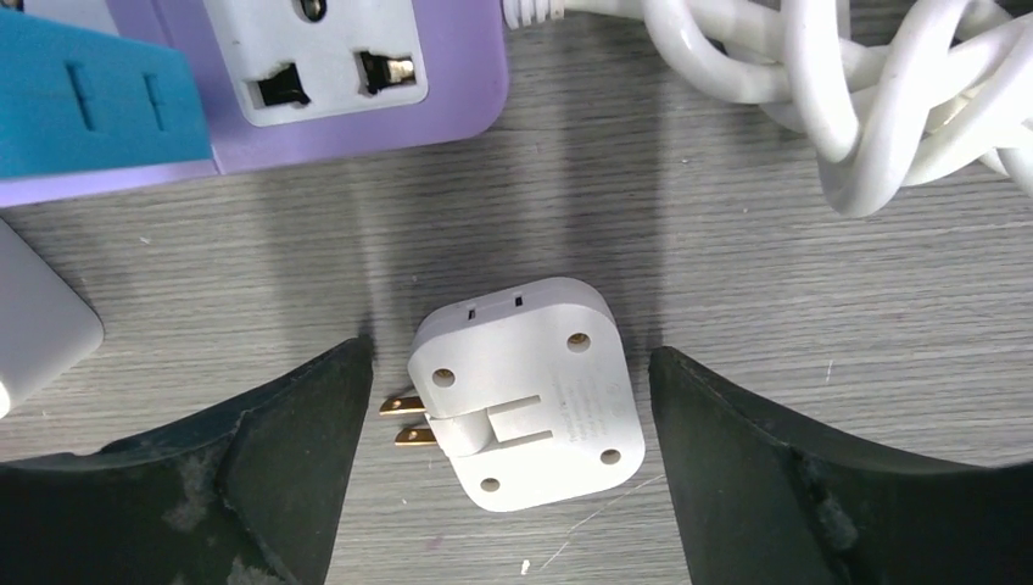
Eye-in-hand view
Q1. To reach the blue folding plug located at column 98, row 90 starting at the white plug located at column 518, row 366, which would be the wrong way to move in the image, left or right?
A1. right

Q2. From the viewpoint of someone looking back toward the camera, is the white plug located at column 518, row 366 left of the blue folding plug located at column 98, row 90?
A2. yes

